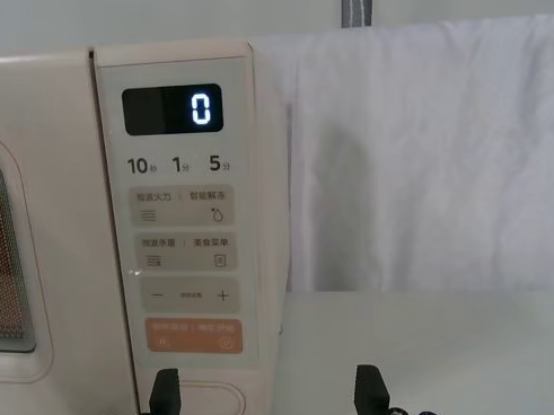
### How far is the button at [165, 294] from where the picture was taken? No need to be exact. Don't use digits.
Twenty-six centimetres

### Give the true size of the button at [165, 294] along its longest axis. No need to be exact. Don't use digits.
Six centimetres

